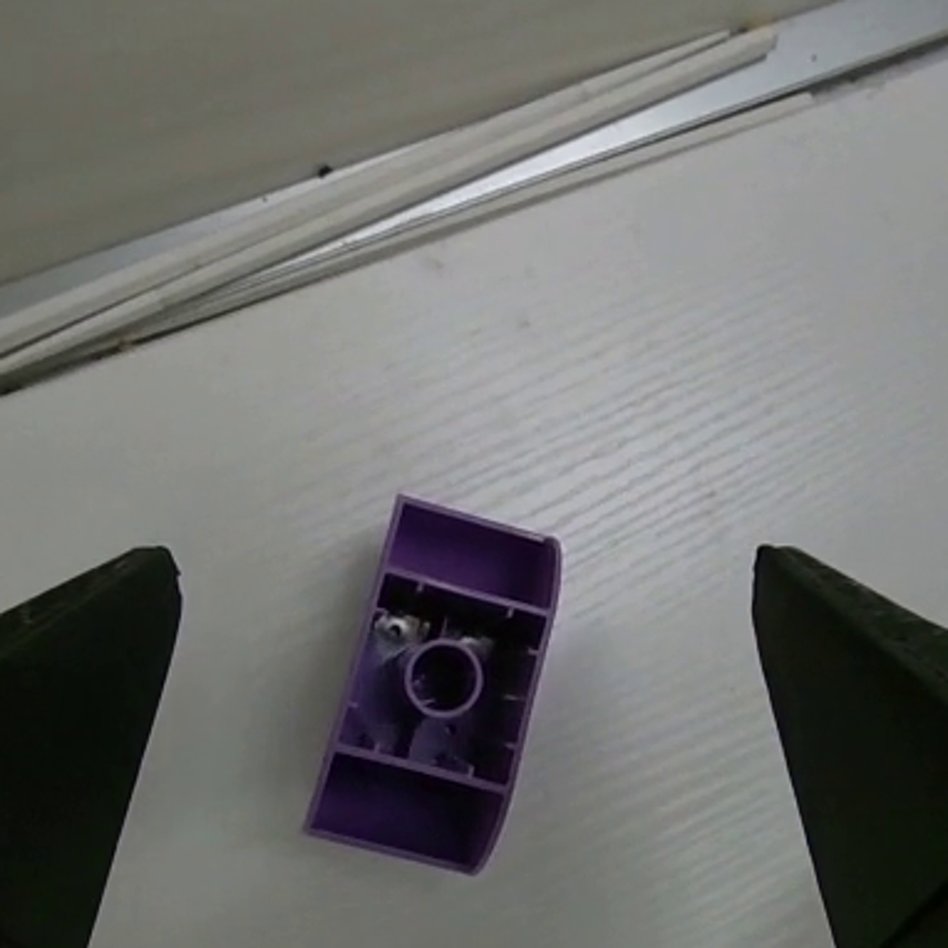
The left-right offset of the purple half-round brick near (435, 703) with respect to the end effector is 0.005 meters to the left.
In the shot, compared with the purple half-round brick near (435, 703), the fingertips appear higher.
